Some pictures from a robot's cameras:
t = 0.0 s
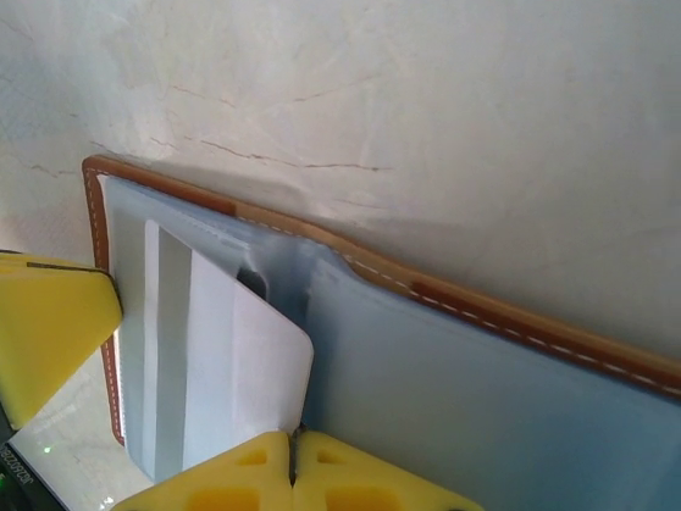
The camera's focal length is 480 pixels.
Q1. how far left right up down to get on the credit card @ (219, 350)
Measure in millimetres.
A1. Adjust 15 millimetres to the left and 15 millimetres up.

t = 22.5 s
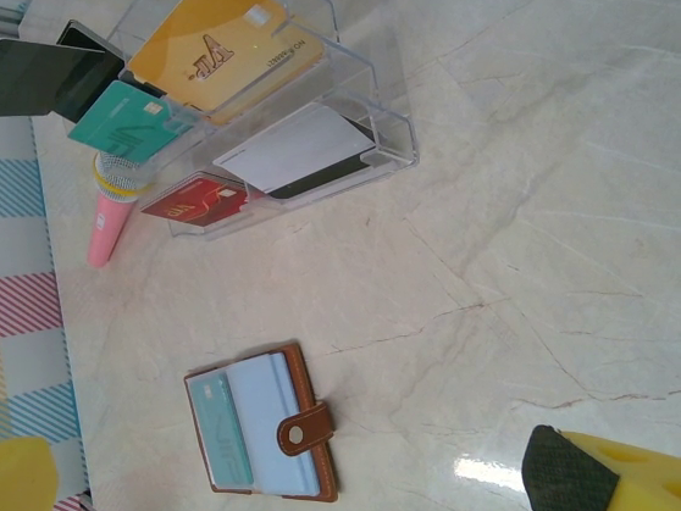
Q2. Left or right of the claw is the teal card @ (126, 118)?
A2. Left!

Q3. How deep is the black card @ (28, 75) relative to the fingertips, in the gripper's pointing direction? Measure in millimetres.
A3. That'd be 209 millimetres.

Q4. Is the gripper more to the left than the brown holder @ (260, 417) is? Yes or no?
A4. no

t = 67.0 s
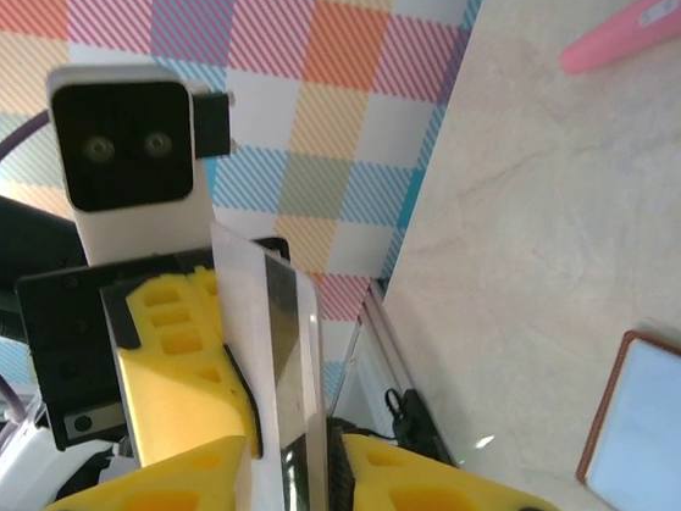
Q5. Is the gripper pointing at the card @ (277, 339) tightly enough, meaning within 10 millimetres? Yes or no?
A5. no

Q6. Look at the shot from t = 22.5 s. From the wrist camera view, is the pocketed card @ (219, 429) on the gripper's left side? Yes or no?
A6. yes

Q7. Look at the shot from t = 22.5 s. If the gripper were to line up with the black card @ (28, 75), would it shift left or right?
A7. Pretty sure it's left.

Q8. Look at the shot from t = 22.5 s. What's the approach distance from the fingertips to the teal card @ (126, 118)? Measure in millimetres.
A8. About 238 millimetres along the axis.

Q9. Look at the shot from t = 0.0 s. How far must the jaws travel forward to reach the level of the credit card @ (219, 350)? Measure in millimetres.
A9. 15 millimetres ahead.

